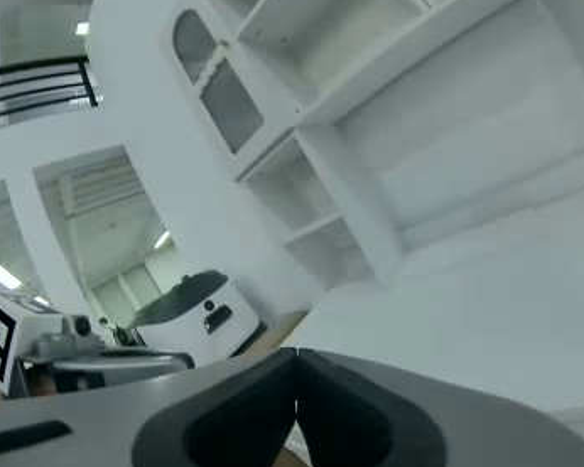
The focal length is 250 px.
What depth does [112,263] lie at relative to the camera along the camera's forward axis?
408.6cm

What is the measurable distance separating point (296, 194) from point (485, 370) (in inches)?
31.18

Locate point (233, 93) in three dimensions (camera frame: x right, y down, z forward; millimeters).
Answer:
(-173, -411, 676)

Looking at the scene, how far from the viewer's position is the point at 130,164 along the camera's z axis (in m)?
2.193

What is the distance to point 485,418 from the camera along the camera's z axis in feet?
0.155

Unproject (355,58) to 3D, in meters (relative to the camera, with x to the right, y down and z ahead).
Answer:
(0.190, -0.527, 0.654)

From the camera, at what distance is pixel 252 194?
822 mm

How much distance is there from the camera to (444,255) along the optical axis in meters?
0.628

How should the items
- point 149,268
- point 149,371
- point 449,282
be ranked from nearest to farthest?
1. point 149,371
2. point 449,282
3. point 149,268

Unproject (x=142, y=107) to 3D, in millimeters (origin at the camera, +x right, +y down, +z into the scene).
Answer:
(-1004, -835, 1442)

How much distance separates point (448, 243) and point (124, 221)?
389.6 cm

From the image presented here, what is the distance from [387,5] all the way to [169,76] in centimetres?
114.7

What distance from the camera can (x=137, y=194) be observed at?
2849 mm

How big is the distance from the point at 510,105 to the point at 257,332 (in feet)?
4.658

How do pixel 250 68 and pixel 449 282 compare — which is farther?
pixel 250 68

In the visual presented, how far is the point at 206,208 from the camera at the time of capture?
4.579ft

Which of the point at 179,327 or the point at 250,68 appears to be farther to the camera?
the point at 179,327

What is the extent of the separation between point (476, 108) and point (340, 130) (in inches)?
16.05

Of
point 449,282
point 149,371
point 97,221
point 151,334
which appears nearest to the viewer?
point 149,371

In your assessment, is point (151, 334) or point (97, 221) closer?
point (151, 334)

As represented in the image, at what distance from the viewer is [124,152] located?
1948mm

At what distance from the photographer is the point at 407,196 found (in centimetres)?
74.3

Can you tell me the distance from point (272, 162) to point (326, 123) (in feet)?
0.673
